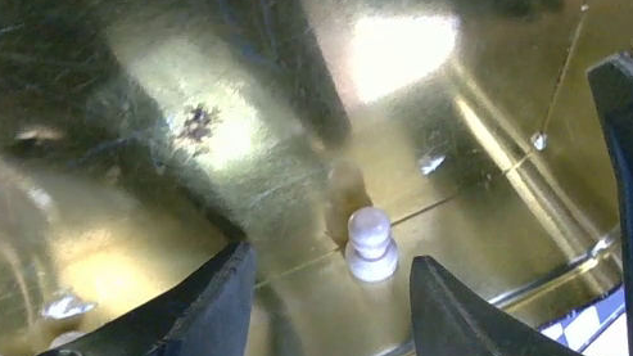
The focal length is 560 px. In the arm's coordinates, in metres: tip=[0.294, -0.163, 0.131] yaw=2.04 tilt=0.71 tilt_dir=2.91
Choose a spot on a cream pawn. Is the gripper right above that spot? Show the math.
Cream pawn: at (370, 240)
Going straight down, the gripper lands at: (308, 245)
Error right in the image: about 0.012 m
Error up in the image: about 0.004 m
Image right, in the arm's axes = (cos(yaw), sin(yaw)) = (cos(2.04), sin(2.04)) = (-0.452, 0.892)
Image up, in the arm's axes = (-sin(yaw), cos(yaw)) = (-0.892, -0.452)
Move = error right * image right + error up * image up = 0.012 * (-0.452, 0.892) + 0.004 * (-0.892, -0.452) = (-0.009, 0.009) m
Goal = tip + move = (0.294, -0.163) + (-0.009, 0.009) = (0.285, -0.154) m
Length of the move = sqrt((-0.009)^2 + 0.009^2) = 0.013 m
Lined up (within 0.02 m)? 0.013 < 0.02, so yes
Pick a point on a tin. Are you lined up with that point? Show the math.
Tin: at (99, 73)
Going straight down, the gripper lands at: (308, 245)
Error right in the image: about -0.052 m
Error up in the image: about 0.054 m
Image right, in the arm's axes = (cos(yaw), sin(yaw)) = (cos(2.04), sin(2.04)) = (-0.452, 0.892)
Image up, in the arm's axes = (-sin(yaw), cos(yaw)) = (-0.892, -0.452)
Move = error right * image right + error up * image up = -0.052 * (-0.452, 0.892) + 0.054 * (-0.892, -0.452) = (-0.025, -0.071) m
Goal = tip + move = (0.294, -0.163) + (-0.025, -0.071) = (0.269, -0.234) m
Length of the move = sqrt((-0.025)^2 + (-0.071)^2) = 0.075 m
Lined up (within 0.02 m)? 0.075 >= 0.02, so no
